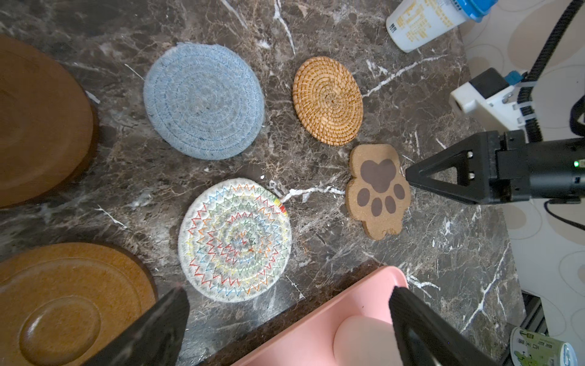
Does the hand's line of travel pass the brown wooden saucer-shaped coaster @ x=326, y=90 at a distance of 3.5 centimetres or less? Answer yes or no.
No
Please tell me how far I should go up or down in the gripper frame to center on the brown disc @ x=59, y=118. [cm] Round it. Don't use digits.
Six centimetres up
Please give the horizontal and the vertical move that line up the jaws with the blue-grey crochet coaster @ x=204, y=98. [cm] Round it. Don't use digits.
Eight centimetres left and seven centimetres up
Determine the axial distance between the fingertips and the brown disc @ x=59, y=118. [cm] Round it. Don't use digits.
Nine centimetres
